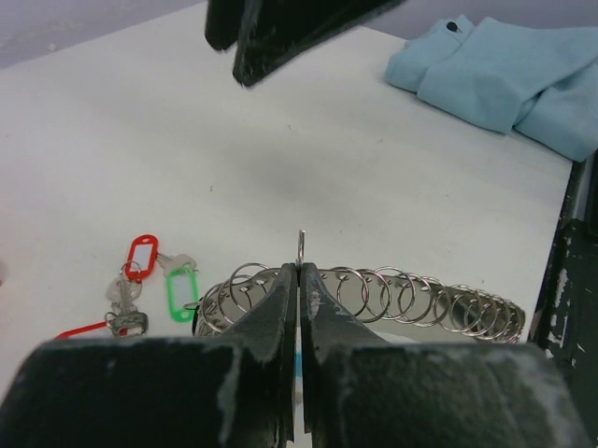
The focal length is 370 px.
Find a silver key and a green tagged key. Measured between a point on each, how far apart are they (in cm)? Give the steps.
Silver key: pixel (169, 263), depth ~ 30.3 cm
Green tagged key: pixel (181, 280), depth ~ 29.2 cm
Gap in the image plane ~ 1.9 cm
Depth gap = 30.3 - 29.2 = 1.1 cm
Straight-line distance = sqrt(gap in the image plane**2 + depth gap**2) = sqrt(1.9**2 + 1.1**2) = 2.2 cm
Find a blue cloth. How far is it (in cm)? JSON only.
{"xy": [503, 77], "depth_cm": 45.3}
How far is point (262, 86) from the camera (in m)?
0.511
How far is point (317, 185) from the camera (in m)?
0.380
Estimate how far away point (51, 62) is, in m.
0.519
